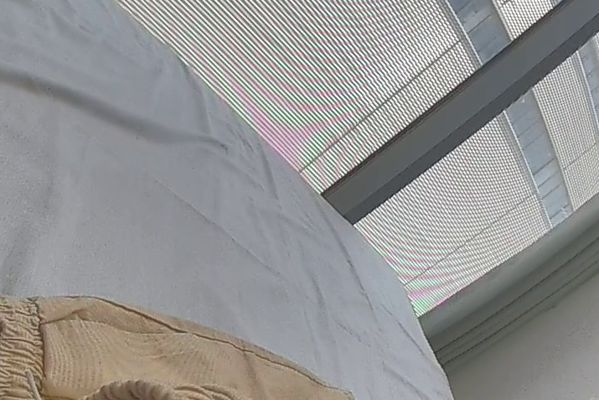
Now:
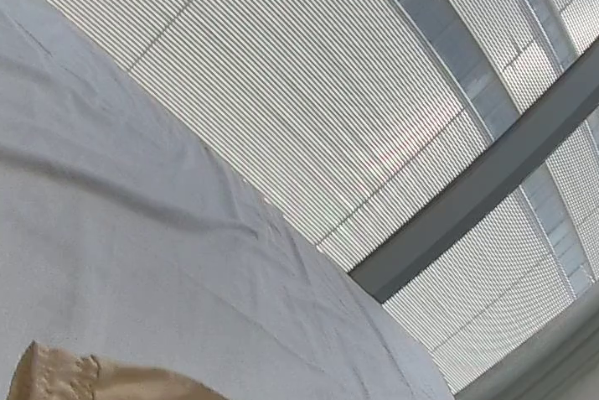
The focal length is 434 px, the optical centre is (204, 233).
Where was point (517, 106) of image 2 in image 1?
[510, 38]
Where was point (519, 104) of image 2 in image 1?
[513, 36]
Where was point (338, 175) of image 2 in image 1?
[325, 96]
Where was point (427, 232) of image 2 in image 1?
[400, 157]
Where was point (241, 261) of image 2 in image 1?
[208, 171]
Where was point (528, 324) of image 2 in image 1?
[495, 255]
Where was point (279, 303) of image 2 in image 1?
[242, 210]
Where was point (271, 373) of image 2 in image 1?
[227, 268]
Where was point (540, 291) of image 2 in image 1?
[509, 223]
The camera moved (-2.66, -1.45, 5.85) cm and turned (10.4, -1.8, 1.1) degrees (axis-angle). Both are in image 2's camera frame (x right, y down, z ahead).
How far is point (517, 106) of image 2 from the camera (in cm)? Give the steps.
In image 1: (510, 38)
Lens distortion: too large to triangulate
Depth ≈ 122.8 cm
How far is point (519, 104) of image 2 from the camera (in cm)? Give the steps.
In image 1: (513, 36)
Lens distortion: too large to triangulate
Depth ≈ 122.6 cm
